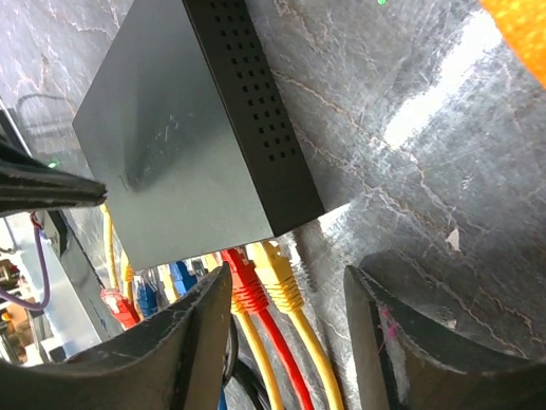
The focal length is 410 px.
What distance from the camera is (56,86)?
1.132 ft

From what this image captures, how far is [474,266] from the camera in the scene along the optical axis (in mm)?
112

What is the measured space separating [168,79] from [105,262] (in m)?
0.300

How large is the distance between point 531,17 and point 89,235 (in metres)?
0.427

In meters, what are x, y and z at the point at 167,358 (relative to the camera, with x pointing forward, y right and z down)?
(0.075, -0.019, 0.028)

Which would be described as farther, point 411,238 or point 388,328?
point 411,238

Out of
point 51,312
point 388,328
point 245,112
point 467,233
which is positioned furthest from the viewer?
point 51,312

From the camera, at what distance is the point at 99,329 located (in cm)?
51.0

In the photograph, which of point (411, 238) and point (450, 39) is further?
point (411, 238)

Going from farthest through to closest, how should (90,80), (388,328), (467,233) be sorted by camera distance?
(90,80)
(467,233)
(388,328)

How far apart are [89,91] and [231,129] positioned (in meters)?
0.121

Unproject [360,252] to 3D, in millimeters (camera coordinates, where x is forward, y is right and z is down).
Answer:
(144, 31, 17)

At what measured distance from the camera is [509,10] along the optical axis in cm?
6.3

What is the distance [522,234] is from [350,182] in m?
0.055

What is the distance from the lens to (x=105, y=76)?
198 millimetres

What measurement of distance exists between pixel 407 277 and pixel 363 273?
0.014 m

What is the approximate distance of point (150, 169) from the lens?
0.638 ft

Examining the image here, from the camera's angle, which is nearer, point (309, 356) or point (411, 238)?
point (411, 238)

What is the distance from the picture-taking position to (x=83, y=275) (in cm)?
48.4

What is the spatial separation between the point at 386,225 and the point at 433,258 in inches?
0.72

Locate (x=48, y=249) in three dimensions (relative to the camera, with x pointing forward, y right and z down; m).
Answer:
(0.599, -0.319, 0.064)

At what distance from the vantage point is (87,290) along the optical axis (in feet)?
1.626

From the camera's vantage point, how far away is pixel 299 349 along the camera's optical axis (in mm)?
194
